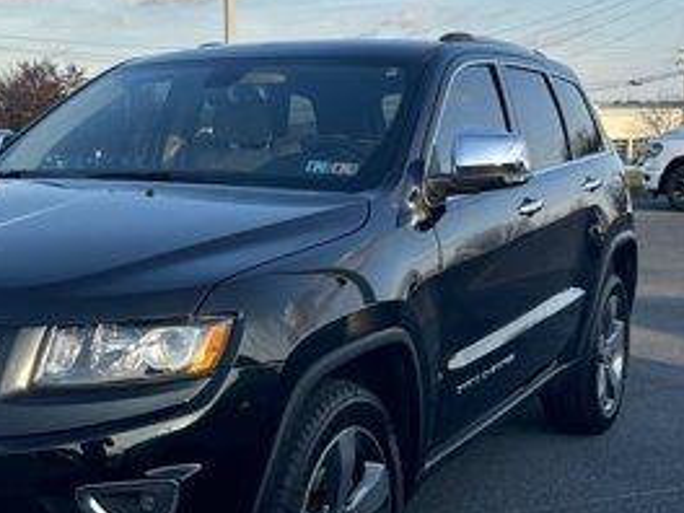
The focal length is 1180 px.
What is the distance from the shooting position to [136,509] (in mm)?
2660

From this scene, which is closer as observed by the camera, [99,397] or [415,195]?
[99,397]

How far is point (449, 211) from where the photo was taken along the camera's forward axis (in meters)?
3.96

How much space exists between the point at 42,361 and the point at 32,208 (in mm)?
939

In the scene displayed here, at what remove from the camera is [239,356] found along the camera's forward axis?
2795 millimetres

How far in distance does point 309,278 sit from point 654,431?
3.60m

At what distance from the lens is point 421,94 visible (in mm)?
4095

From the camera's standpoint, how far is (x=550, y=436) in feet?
19.6

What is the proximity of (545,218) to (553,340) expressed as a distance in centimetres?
58

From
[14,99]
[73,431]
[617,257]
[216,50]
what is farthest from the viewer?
[14,99]

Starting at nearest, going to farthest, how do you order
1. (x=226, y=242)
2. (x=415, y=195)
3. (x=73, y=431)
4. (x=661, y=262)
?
(x=73, y=431) → (x=226, y=242) → (x=415, y=195) → (x=661, y=262)

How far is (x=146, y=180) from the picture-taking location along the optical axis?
3.98 meters

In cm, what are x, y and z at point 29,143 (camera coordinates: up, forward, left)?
(45, 467, 124)

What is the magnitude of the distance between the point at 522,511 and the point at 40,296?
2.69 metres

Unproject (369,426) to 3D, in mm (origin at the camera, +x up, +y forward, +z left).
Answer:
(-479, 3328, -76)

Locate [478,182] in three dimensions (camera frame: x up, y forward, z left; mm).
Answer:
(231, 3777, -426)

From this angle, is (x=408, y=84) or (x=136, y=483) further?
(x=408, y=84)

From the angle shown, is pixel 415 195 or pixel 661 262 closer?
pixel 415 195

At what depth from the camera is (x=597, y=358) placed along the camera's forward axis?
5849 millimetres

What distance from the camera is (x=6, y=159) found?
4.63 m

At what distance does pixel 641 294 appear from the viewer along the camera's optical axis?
1169cm

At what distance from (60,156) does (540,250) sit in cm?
195

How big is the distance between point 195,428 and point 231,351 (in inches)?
8.2
